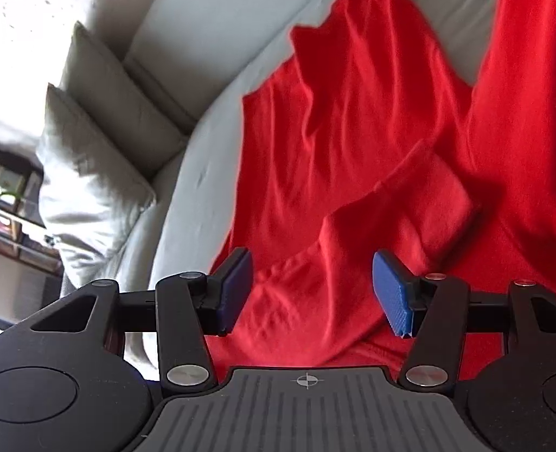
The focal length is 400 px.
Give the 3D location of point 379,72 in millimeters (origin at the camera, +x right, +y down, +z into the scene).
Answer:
(98, -147, 364)

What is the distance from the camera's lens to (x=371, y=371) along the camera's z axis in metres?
0.062

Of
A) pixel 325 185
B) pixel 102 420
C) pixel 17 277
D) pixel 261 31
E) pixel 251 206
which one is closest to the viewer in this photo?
pixel 102 420

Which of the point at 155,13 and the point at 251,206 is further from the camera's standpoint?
the point at 155,13

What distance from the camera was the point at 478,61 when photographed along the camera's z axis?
26.2cm

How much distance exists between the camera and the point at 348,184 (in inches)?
13.61

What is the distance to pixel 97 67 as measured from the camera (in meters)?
0.951

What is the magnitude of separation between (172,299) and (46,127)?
1170 mm

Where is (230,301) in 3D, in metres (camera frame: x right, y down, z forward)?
(-0.013, 0.020, 0.106)

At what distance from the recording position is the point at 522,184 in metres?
0.178

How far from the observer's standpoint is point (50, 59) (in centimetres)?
111.6

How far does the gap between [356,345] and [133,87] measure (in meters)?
0.946

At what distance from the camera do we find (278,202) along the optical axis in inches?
17.68

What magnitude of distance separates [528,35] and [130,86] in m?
1.003

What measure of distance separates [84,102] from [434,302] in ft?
3.745

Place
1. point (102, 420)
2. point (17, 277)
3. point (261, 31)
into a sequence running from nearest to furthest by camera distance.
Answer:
point (102, 420) < point (261, 31) < point (17, 277)

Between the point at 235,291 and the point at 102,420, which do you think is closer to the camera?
the point at 102,420

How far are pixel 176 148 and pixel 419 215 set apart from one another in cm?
89.7

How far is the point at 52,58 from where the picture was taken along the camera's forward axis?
43.85 inches

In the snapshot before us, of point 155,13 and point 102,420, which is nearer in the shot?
point 102,420

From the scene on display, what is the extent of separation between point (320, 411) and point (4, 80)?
1678 millimetres

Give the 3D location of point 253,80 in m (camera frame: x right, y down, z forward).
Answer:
(-0.047, -0.258, 0.690)

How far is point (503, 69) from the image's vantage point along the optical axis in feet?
0.603
